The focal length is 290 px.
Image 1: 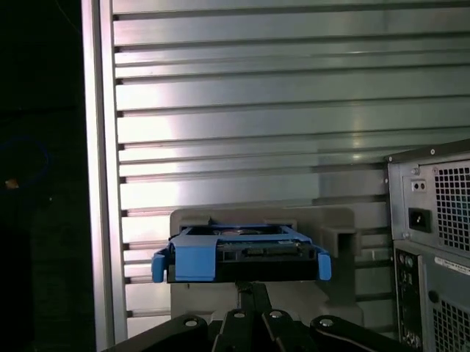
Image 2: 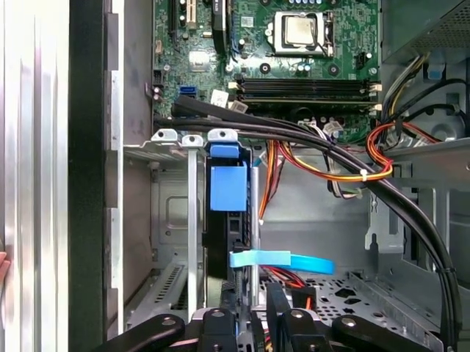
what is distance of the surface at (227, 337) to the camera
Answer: 90 millimetres from the camera.
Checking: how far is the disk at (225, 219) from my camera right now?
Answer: Roughly 175 millimetres from the viewpoint.
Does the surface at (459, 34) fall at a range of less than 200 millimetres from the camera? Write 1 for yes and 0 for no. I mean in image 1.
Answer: 0
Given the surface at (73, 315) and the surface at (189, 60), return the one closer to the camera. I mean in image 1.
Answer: It's the surface at (189, 60).
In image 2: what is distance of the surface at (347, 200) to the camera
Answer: 332 millimetres from the camera.
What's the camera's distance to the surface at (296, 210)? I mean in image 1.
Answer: 345 millimetres from the camera.
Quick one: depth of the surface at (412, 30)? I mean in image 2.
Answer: Looks like 271 millimetres.
